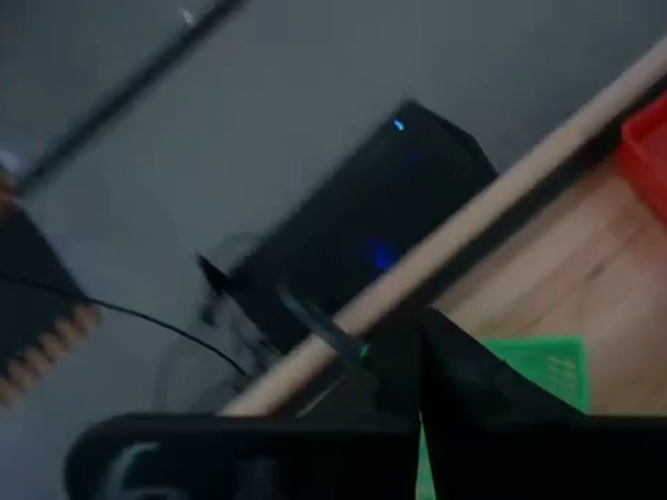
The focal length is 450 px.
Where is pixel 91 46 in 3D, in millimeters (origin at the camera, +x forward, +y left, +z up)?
(1414, 715, 605)

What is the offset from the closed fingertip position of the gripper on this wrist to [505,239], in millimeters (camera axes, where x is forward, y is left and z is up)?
(238, -115, 28)

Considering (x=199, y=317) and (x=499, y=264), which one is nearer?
(x=499, y=264)

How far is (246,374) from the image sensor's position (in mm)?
1230

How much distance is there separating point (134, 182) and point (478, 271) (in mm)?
1228

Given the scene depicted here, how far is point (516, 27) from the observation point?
115.6 centimetres

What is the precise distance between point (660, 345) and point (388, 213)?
448 mm

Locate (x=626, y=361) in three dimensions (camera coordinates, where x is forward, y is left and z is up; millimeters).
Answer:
(325, -227, -87)

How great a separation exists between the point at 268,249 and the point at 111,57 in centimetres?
101.8

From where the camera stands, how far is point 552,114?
3.651 feet

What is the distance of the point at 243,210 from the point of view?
1.28m

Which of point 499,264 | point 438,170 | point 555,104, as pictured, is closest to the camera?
point 499,264

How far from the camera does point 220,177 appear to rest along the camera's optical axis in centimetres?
130.0

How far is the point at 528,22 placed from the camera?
1150mm

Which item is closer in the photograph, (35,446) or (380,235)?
(380,235)

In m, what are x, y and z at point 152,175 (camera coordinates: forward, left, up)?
(1.343, 0.512, 0.212)

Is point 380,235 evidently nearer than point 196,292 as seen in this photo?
Yes

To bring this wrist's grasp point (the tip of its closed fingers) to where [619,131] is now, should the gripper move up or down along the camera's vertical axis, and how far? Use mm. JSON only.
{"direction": "up", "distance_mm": 113}

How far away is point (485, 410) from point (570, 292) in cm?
32.6

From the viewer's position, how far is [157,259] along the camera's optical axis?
131.6cm

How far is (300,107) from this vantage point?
4.163 ft

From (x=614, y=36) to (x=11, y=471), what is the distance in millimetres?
2033

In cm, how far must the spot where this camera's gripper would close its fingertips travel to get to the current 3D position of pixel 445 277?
25.1

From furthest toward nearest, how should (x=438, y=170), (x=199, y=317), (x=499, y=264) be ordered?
(x=199, y=317), (x=438, y=170), (x=499, y=264)

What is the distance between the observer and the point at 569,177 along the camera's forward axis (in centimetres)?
33.2

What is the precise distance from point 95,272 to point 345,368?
121.2 centimetres

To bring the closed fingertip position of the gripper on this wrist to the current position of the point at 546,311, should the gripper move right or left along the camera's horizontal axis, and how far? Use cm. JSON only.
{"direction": "right", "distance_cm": 14.8}
